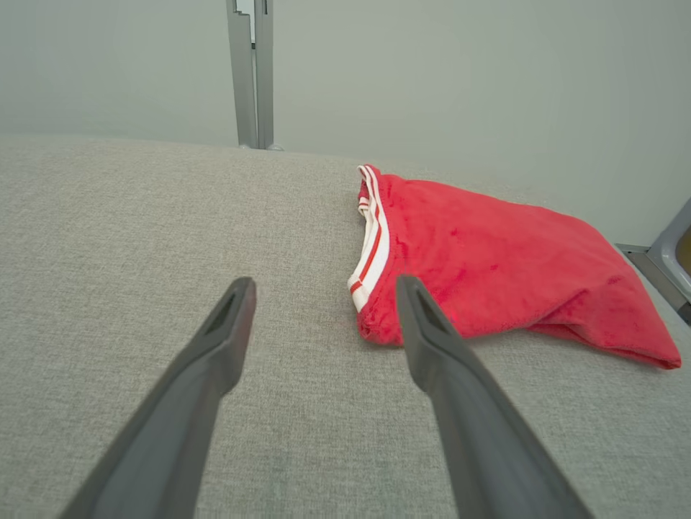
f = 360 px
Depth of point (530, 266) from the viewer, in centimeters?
It's roughly 23.3 centimeters from the lens.
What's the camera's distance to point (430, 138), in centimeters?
It's roughly 68.1 centimeters from the lens.
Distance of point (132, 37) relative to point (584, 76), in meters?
0.743 meters or so.
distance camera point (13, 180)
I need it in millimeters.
It's 276 millimeters away.
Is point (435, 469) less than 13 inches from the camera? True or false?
True.
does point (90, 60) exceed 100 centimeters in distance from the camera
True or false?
False.
